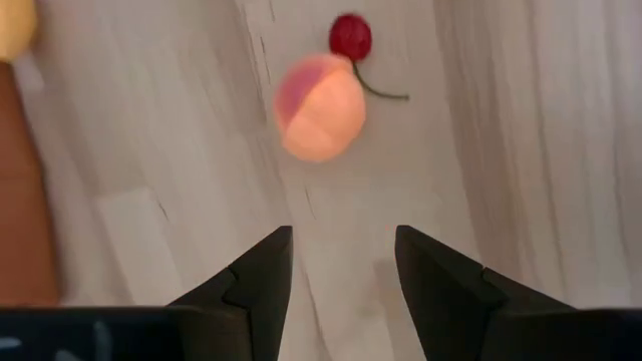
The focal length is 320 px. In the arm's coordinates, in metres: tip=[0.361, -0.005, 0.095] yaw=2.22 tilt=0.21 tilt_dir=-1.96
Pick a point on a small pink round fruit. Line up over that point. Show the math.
Small pink round fruit: pixel (319, 101)
Where the gripper would land: (353, 183)
Gap right in the picture ≈ -0.017 m
Gap up in the picture ≈ 0.049 m
Picture right, in the arm's axes = (cos(yaw), sin(yaw)) = (cos(2.22), sin(2.22)) = (-0.605, 0.797)
Picture up, in the arm's axes = (-sin(yaw), cos(yaw)) = (-0.797, -0.605)
Move = gap right * picture right + gap up * picture up = -0.017 * (-0.605, 0.797) + 0.049 * (-0.797, -0.605) = (-0.029, -0.043) m
Target = tip + move = (0.361, -0.005) + (-0.029, -0.043) = (0.332, -0.048) m
Length of the move = sqrt((-0.029)^2 + (-0.043)^2) = 0.052 m
Lined up already (within 0.02 m)? 0.052 >= 0.02, so no
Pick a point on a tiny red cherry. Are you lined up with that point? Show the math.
Tiny red cherry: pixel (351, 34)
Where the gripper would land: (353, 183)
Gap right in the picture ≈ -0.002 m
Gap up in the picture ≈ 0.085 m
Picture right, in the arm's axes = (cos(yaw), sin(yaw)) = (cos(2.22), sin(2.22)) = (-0.605, 0.797)
Picture up, in the arm's axes = (-sin(yaw), cos(yaw)) = (-0.797, -0.605)
Move = gap right * picture right + gap up * picture up = -0.002 * (-0.605, 0.797) + 0.085 * (-0.797, -0.605) = (-0.067, -0.053) m
Target = tip + move = (0.361, -0.005) + (-0.067, -0.053) = (0.294, -0.058) m
Length of the move = sqrt((-0.067)^2 + (-0.053)^2) = 0.085 m
Lined up (within 0.02 m)? 0.085 >= 0.02, so no
